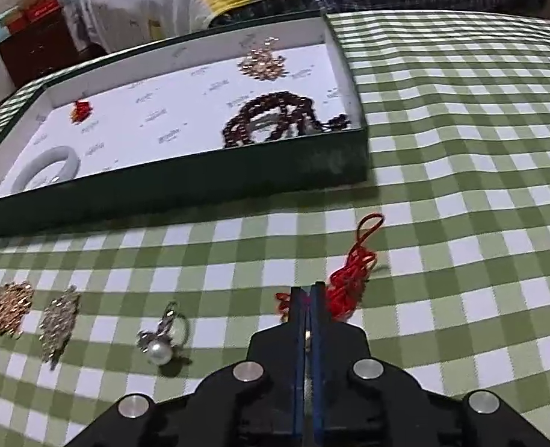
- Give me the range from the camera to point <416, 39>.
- About 32.2 cm from the camera.
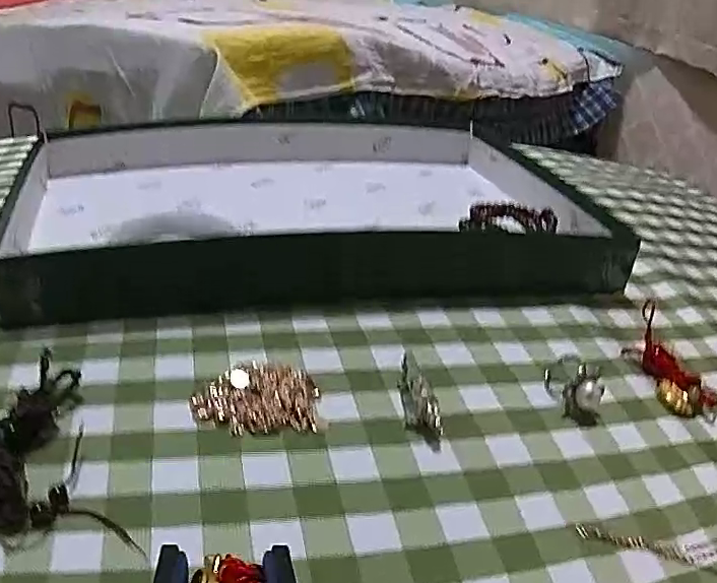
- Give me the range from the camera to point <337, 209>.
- About 38.4 cm from the camera.
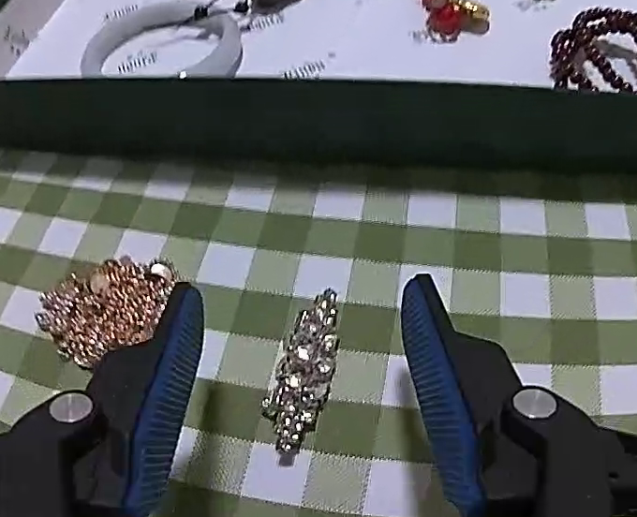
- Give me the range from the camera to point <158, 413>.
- About 8.9 cm from the camera.
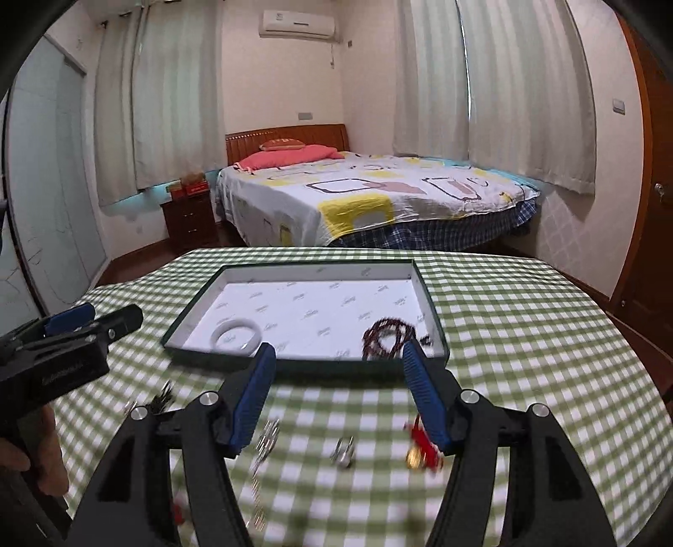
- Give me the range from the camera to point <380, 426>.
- About 20.3 cm from the camera.
